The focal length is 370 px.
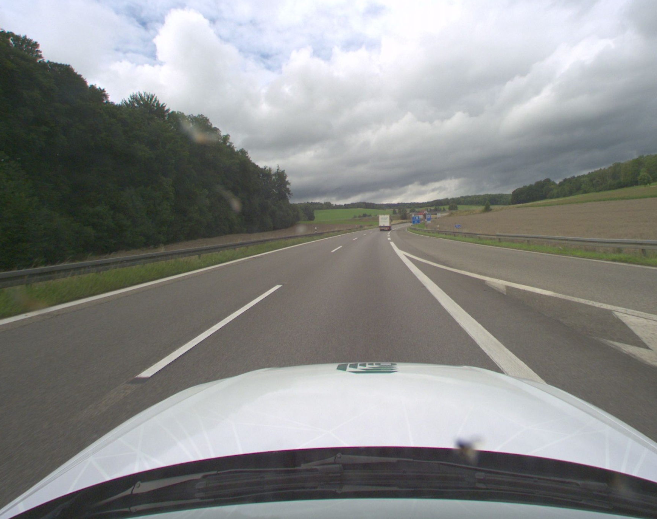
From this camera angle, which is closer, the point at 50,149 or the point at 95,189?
the point at 50,149

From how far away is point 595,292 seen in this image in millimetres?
7335

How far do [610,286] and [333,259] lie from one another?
35.4ft

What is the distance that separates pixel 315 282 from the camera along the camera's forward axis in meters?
10.1

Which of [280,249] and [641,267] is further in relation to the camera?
[280,249]

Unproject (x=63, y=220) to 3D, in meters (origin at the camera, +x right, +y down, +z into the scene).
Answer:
(-33.91, -5.17, 50.65)

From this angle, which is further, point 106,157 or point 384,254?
point 106,157

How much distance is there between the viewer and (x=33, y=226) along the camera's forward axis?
46155 mm

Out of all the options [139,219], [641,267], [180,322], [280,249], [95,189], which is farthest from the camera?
[139,219]

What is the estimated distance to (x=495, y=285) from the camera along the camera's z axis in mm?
8664

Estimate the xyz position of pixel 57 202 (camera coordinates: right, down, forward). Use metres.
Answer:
(-38.65, -8.34, 56.35)

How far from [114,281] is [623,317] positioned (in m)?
11.1

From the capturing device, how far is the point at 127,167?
6914 centimetres

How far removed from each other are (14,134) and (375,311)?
62852 millimetres

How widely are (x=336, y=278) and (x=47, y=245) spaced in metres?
54.6

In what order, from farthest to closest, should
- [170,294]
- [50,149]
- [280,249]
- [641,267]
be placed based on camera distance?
[50,149] → [280,249] → [641,267] → [170,294]

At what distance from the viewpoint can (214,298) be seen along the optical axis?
8.10m

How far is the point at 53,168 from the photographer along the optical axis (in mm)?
69726

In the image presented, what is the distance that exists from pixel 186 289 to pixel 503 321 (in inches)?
290

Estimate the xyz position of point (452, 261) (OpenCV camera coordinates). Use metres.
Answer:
(5.13, 0.07, 14.64)

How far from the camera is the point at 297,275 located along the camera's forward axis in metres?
11.7

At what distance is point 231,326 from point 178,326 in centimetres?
81

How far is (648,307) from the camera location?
229 inches
